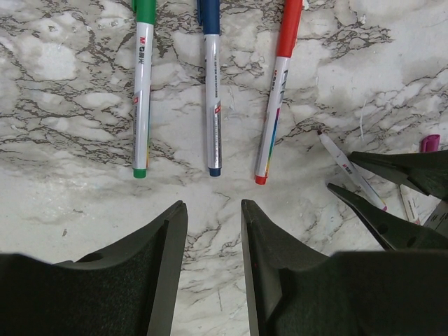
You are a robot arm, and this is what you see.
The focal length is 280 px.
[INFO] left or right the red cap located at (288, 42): right
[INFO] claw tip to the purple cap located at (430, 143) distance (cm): 26
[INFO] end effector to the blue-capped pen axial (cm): 7
